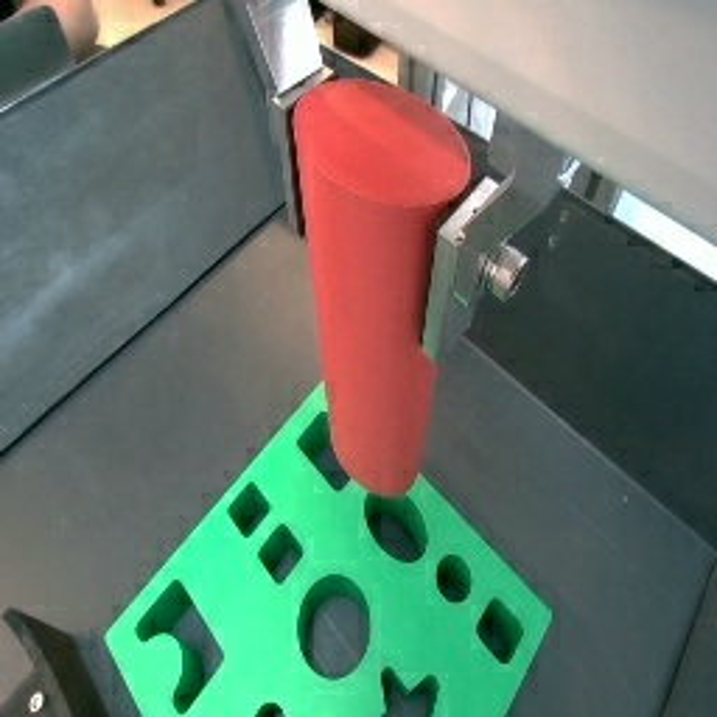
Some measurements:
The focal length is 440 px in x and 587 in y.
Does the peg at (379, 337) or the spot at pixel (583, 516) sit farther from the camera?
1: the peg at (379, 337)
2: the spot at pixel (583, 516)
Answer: 2
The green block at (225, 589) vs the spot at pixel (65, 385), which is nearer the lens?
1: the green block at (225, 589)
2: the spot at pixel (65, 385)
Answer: 1
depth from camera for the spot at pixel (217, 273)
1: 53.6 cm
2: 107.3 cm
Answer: 1
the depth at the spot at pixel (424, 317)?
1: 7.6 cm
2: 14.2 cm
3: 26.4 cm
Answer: 2
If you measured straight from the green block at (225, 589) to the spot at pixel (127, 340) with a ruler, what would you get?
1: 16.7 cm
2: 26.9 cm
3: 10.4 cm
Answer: 2
